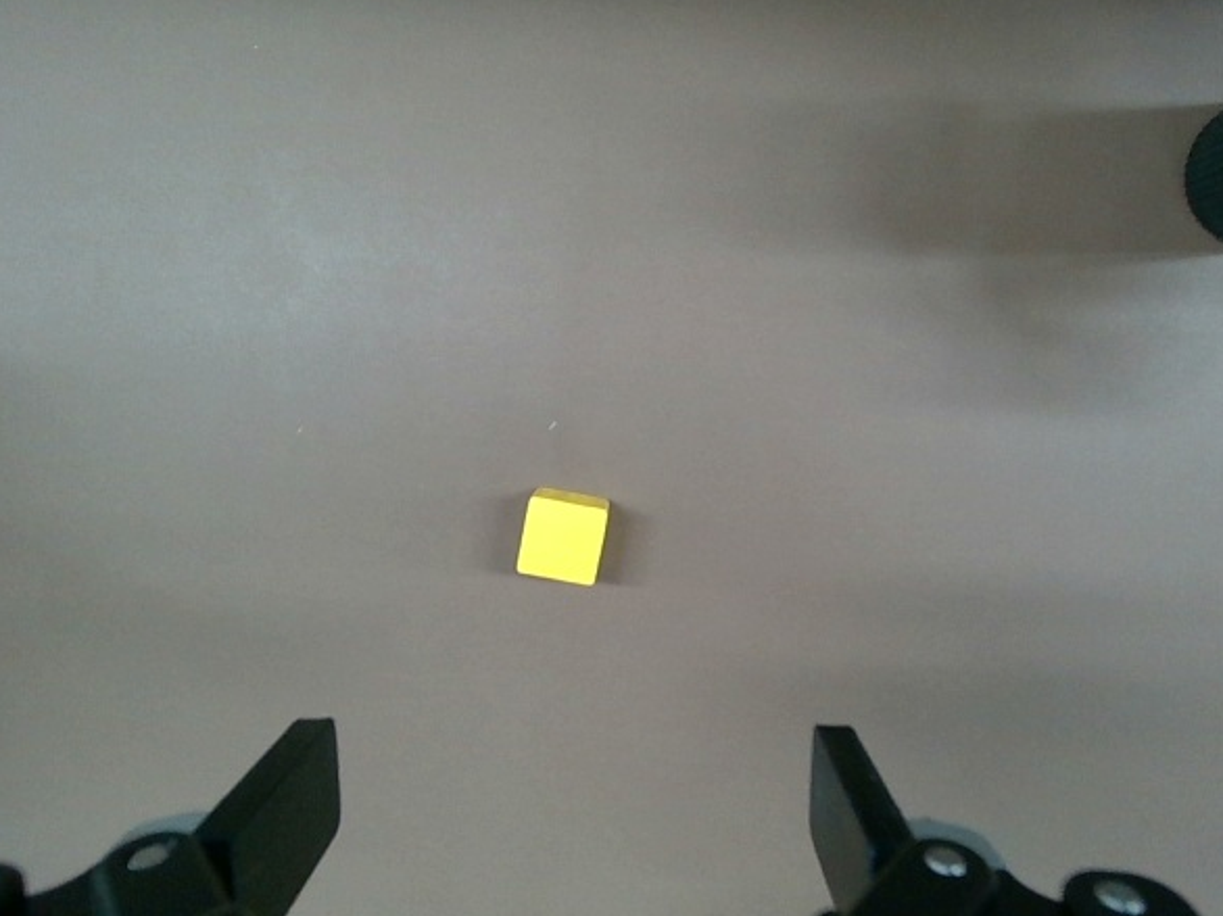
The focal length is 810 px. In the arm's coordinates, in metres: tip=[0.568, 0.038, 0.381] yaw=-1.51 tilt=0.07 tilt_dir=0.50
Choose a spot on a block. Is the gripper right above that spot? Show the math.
Block: at (562, 522)
Spot straight below the gripper: (632, 511)
Error right in the image ≈ -0.042 m
Error up in the image ≈ 0.000 m
Image right, in the arm's axes = (cos(yaw), sin(yaw)) = (cos(-1.51), sin(-1.51)) = (0.061, -0.998)
Image up, in the arm's axes = (-sin(yaw), cos(yaw)) = (0.998, 0.061)
Move = error right * image right + error up * image up = -0.042 * (0.061, -0.998) + 0.000 * (0.998, 0.061) = (-0.003, 0.042) m
New position = tip + move = (0.568, 0.038) + (-0.003, 0.042) = (0.565, 0.080) m
Length of the move = sqrt((-0.003)^2 + 0.042^2) = 0.042 m
Lined up (within 0.02 m)? 0.042 >= 0.02, so no
